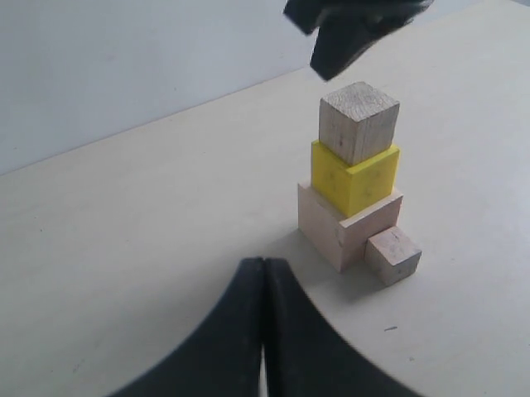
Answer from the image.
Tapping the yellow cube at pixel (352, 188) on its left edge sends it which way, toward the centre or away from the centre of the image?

Away from the centre.

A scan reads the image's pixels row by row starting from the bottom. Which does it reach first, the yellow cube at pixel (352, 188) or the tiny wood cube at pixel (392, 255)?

The tiny wood cube.

